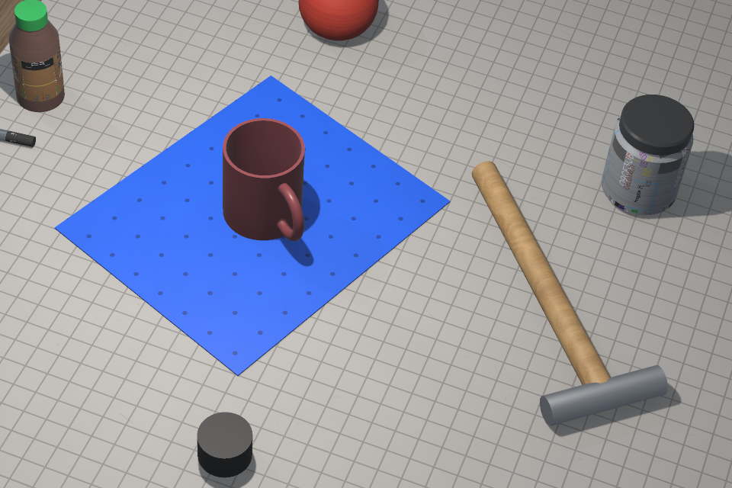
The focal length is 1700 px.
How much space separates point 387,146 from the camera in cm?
166.9

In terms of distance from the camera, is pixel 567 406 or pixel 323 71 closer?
pixel 567 406

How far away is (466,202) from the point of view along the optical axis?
1.628 meters

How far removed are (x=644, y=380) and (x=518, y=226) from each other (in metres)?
0.198

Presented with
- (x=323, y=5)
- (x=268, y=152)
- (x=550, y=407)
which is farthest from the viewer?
(x=323, y=5)

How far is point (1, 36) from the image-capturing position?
105.11 inches

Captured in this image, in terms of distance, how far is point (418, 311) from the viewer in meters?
1.539

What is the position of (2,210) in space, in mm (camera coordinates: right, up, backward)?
(-339, 32, -1585)

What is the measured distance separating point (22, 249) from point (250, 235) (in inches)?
8.22

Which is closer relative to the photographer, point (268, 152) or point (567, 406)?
point (567, 406)

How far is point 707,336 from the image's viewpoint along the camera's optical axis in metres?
1.541

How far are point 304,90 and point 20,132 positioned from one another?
285 mm

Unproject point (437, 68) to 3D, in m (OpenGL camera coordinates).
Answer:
(0.073, 0.180, -1.744)

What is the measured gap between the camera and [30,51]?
1607 millimetres

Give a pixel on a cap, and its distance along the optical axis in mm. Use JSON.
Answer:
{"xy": [224, 444], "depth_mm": 1399}

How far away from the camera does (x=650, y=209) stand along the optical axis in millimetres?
1617

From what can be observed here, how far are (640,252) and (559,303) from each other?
0.126 m

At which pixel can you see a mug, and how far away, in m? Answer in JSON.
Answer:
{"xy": [264, 195], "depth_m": 1.531}

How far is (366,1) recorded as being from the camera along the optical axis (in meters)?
1.715
